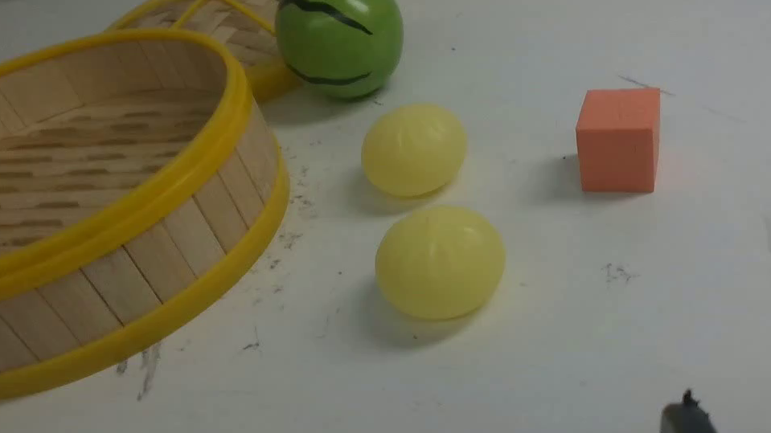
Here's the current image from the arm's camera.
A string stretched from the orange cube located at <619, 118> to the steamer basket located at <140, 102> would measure 289 millimeters.
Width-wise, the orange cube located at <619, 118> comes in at 35 millimeters.
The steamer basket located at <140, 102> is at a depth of 436 millimeters.
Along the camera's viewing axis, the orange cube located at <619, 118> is 321 millimeters out.
